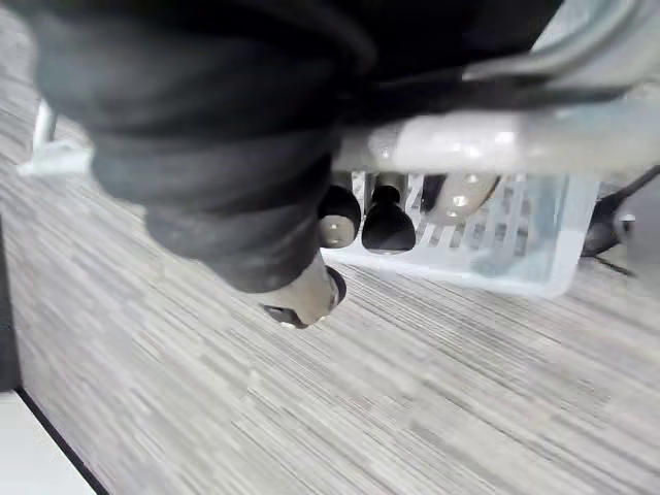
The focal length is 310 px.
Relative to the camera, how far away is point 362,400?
0.71 m

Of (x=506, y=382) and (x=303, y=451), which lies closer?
(x=506, y=382)

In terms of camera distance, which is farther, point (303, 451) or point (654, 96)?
point (303, 451)

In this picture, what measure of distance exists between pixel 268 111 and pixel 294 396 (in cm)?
85.2

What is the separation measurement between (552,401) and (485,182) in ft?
2.06

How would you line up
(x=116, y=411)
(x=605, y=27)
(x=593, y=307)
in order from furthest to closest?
(x=116, y=411) > (x=593, y=307) > (x=605, y=27)

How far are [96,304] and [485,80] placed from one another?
1551 mm

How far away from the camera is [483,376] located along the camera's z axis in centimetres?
58.1

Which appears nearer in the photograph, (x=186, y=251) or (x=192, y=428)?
(x=186, y=251)

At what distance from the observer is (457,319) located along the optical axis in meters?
0.59

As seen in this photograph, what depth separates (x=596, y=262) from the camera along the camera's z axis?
1.552 ft

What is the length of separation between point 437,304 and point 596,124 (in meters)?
0.58

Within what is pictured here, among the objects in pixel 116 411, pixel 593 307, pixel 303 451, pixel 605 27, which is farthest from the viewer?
pixel 116 411

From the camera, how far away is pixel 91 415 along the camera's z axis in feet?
4.88

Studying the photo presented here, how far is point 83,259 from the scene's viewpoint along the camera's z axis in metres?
1.26

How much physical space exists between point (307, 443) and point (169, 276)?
0.64 meters

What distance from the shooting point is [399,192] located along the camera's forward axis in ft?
0.45

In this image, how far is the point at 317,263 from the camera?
0.09 m

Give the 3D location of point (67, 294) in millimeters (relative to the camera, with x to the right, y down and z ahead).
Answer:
(-1133, 156, 1388)

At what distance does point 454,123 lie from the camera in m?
0.06

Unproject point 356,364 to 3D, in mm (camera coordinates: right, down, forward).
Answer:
(78, 238, 706)

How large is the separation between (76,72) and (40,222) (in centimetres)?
183.0

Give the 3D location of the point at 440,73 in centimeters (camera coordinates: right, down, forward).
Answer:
(2.5, -3.9, 6.6)
